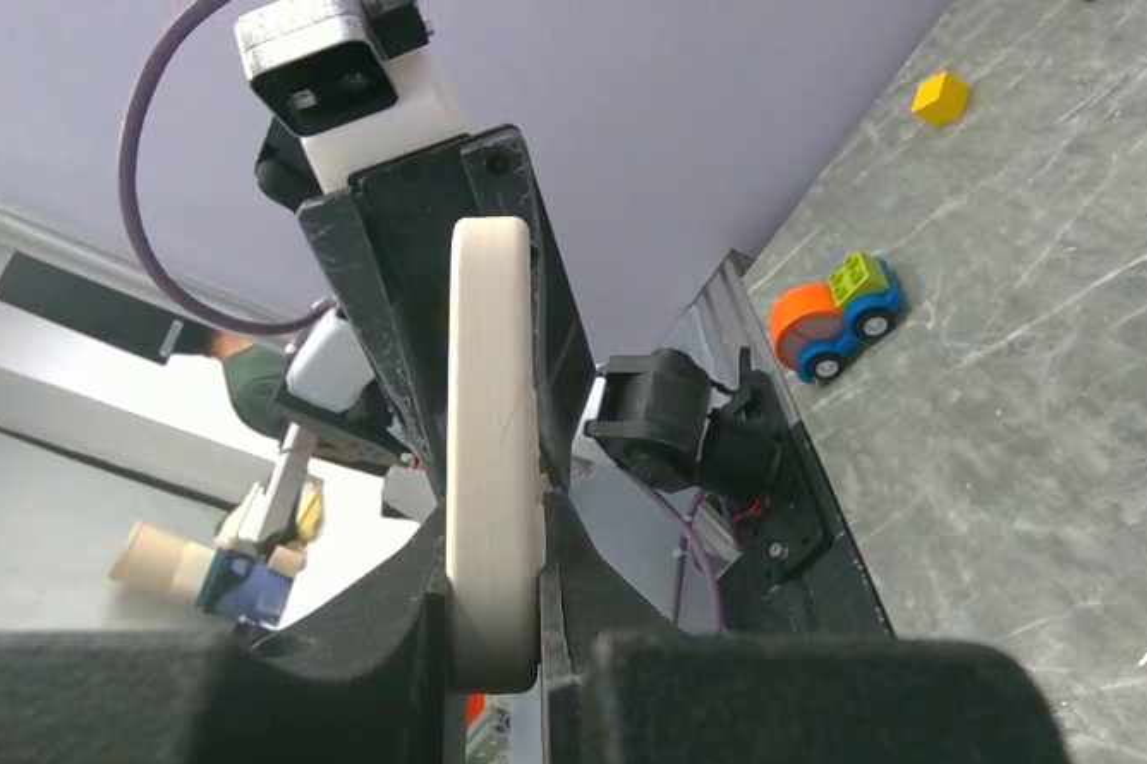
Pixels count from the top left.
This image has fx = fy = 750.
| width of the small toy car @ 833,316 | 0.060 m. |
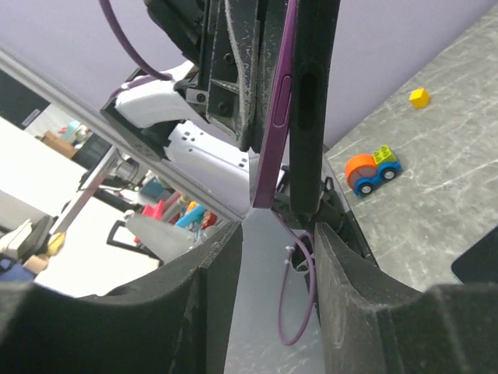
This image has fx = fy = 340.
| width of the toy car @ 374,169 | 0.062 m. |
